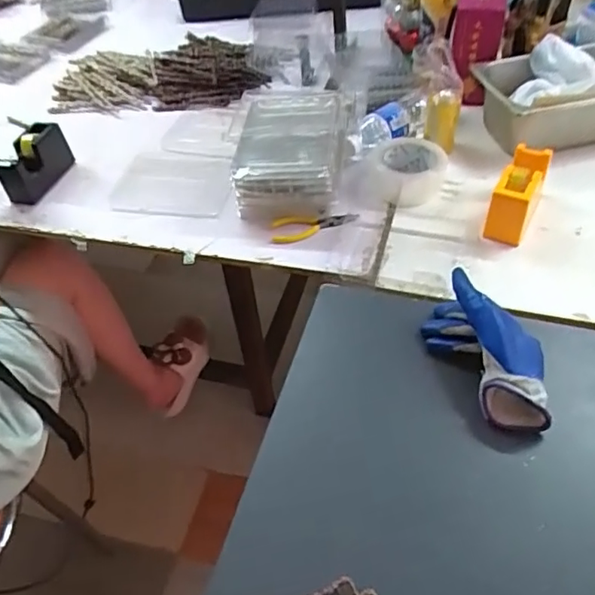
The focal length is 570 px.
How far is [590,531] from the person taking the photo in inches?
20.41

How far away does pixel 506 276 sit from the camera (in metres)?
0.750

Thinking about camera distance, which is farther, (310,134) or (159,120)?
(159,120)

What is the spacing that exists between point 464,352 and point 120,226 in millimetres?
549

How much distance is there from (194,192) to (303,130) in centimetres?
19.7

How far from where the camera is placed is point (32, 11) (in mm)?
1492

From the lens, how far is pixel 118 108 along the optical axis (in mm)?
1118

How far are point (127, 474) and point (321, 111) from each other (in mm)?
944

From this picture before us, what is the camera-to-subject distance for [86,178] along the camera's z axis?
0.932 metres

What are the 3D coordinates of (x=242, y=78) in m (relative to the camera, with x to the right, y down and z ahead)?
(-0.110, -0.434, 1.122)

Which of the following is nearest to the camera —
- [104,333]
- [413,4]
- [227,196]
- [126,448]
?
[227,196]

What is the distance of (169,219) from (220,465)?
709mm

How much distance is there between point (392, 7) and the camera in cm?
109.6

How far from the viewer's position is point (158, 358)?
1.306 m

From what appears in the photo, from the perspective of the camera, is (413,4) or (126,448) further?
(126,448)

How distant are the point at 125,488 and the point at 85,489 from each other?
0.451 ft

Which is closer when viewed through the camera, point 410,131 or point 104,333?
point 410,131

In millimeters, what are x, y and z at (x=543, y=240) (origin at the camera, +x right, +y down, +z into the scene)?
(336, -78, 781)

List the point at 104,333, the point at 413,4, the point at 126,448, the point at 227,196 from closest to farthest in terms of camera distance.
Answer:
the point at 227,196
the point at 413,4
the point at 104,333
the point at 126,448

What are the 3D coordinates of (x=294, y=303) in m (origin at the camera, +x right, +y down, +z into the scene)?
(-0.008, 0.013, 1.378)

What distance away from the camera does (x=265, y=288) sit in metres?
1.629

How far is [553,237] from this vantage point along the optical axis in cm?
78.4

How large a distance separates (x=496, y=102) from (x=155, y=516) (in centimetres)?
111.4
